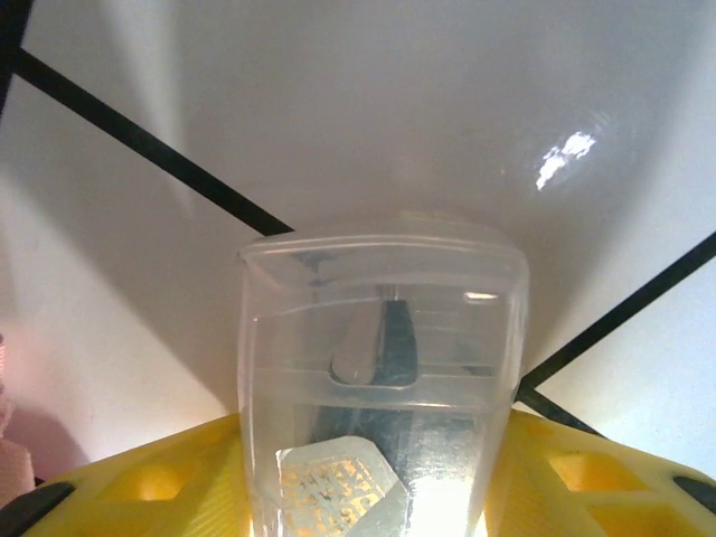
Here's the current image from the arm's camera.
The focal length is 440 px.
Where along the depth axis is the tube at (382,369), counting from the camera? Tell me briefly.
Roughly 7.4 cm from the viewpoint.
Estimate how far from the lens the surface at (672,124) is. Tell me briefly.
Approximately 6.1 cm.
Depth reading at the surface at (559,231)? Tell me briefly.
7.0 cm or so.
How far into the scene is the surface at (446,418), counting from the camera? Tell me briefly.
7.6 cm, roughly.
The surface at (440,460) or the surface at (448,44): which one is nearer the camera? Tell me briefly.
Pretty sure it's the surface at (448,44).
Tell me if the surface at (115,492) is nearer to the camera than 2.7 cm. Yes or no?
no
